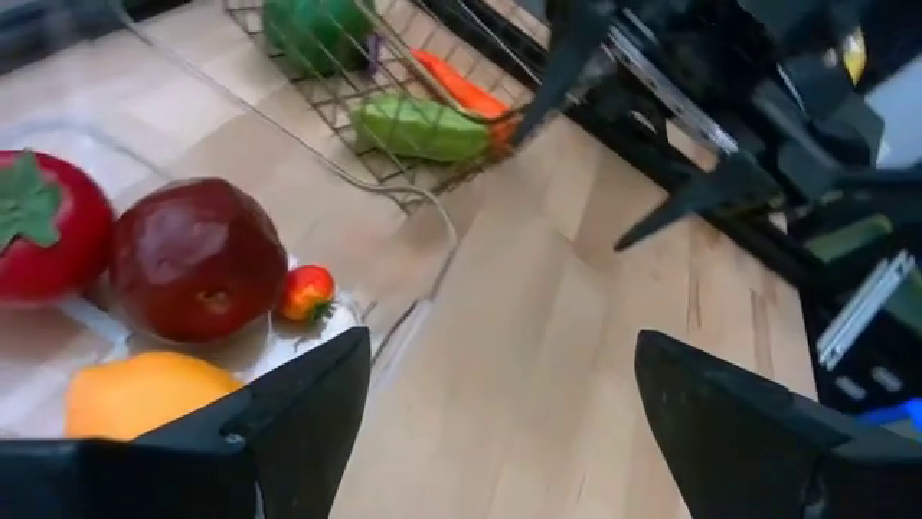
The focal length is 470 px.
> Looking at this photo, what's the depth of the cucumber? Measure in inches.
Maybe 14.2 in.
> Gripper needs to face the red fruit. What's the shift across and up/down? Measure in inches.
Move 7.1 in left and 0.2 in up.
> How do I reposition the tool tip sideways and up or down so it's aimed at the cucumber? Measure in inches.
Jog 1.9 in left and 1.1 in up.
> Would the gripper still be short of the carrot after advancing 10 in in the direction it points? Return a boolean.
True
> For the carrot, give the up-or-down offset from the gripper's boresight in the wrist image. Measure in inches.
A correction of 2.5 in up.
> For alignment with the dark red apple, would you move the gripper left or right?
From what I can see, left.
